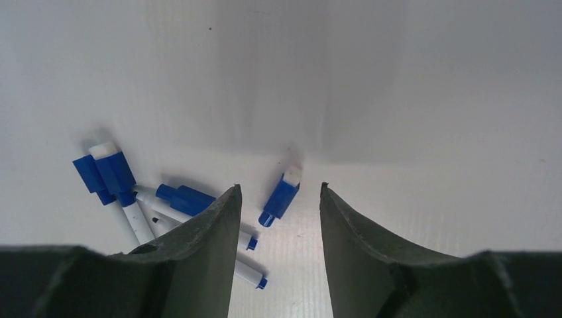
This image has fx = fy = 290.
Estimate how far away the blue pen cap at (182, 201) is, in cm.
16.7
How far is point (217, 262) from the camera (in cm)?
8.8
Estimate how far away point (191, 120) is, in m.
0.17
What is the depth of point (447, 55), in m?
0.14
